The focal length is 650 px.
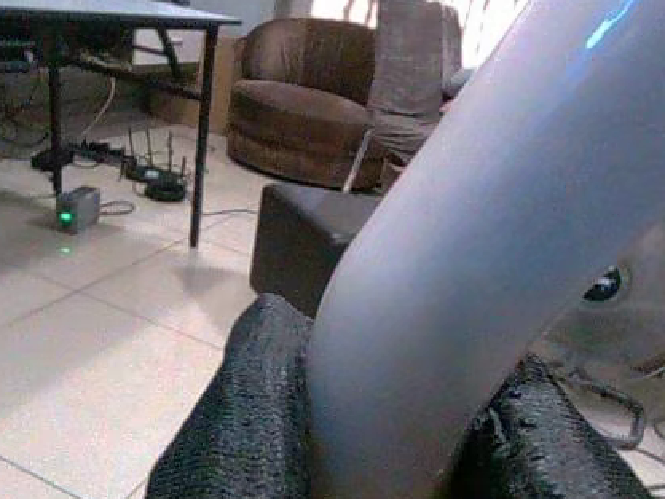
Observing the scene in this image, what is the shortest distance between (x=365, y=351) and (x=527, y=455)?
1.9cm

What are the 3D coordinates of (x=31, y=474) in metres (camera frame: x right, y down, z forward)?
(-0.457, 0.340, 0.947)

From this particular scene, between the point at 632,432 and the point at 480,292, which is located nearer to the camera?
the point at 480,292

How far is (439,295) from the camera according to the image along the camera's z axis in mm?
64

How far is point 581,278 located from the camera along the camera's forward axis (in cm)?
6.3

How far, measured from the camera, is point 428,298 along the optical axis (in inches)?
2.56

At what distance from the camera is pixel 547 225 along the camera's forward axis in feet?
0.200

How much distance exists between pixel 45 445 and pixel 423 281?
1093 mm

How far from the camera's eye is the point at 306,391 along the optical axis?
75mm

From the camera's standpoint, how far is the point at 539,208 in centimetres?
6.1

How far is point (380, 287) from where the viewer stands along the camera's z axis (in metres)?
0.069

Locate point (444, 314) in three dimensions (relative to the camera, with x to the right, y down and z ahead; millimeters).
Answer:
(11, 7, 64)

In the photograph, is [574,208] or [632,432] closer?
[574,208]

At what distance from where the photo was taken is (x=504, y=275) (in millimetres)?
62

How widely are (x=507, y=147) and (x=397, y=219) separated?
0.047 ft

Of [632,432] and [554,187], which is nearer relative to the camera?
[554,187]

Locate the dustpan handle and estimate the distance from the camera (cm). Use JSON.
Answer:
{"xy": [520, 241], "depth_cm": 6.2}
